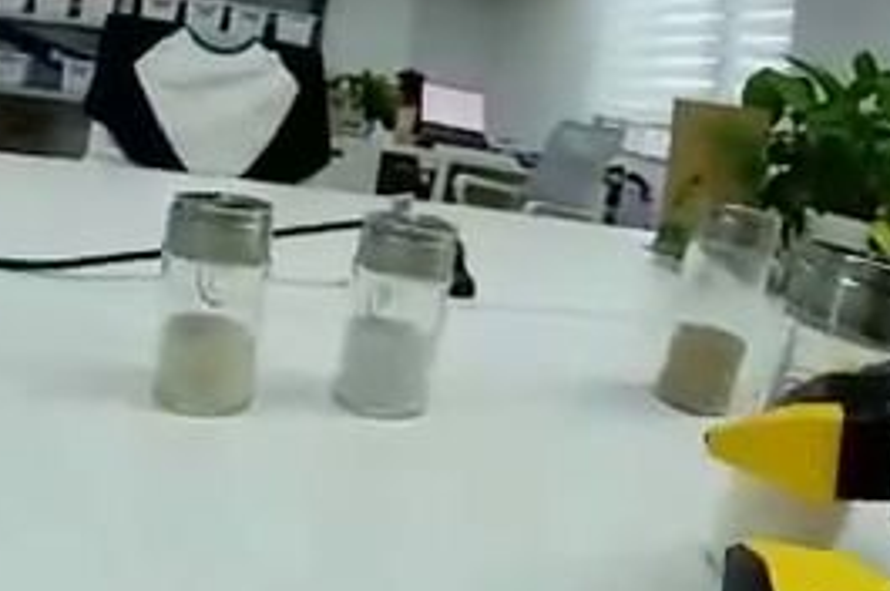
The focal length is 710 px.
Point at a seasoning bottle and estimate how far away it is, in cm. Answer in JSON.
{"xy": [213, 263], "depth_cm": 27.7}
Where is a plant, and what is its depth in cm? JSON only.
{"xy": [864, 146], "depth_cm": 73.8}
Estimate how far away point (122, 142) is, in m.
1.150
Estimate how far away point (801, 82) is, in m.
0.828
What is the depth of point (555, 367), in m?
0.424
